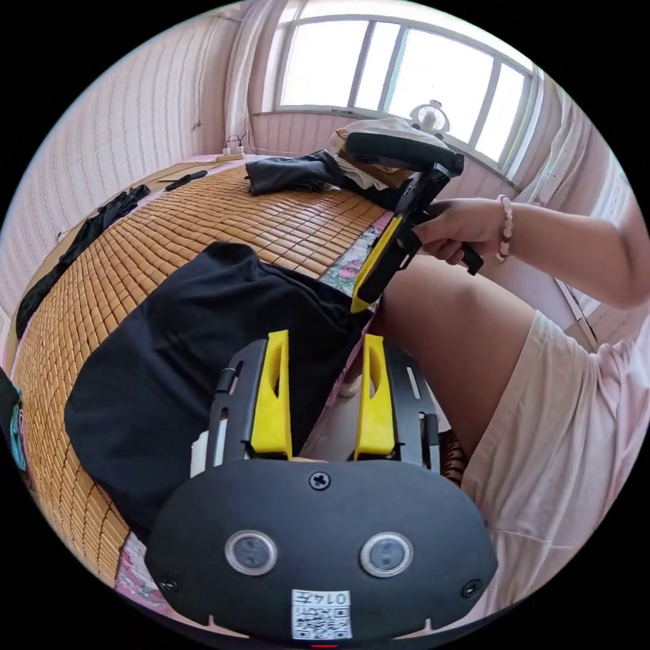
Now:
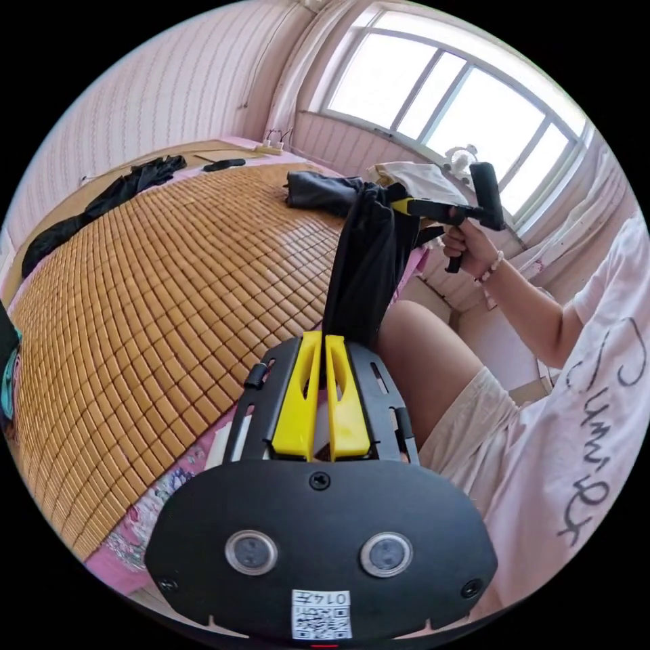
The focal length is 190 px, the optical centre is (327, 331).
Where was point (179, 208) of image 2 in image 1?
[140, 229]
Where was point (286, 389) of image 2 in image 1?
moved
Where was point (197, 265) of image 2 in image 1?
[154, 275]
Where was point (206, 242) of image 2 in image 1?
[165, 250]
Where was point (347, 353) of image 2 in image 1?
moved
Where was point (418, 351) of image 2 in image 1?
[442, 310]
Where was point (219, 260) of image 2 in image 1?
[176, 263]
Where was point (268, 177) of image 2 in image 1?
[230, 177]
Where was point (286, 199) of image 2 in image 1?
[249, 189]
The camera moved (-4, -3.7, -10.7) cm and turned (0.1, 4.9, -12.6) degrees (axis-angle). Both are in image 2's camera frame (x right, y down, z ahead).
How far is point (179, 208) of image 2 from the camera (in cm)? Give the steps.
In image 1: (140, 229)
Lens distortion: too large to triangulate
Estimated depth ≈ 40.9 cm
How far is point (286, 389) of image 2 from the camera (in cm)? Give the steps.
In image 1: it moved, so can't triangulate
Estimated depth ≈ 8.1 cm
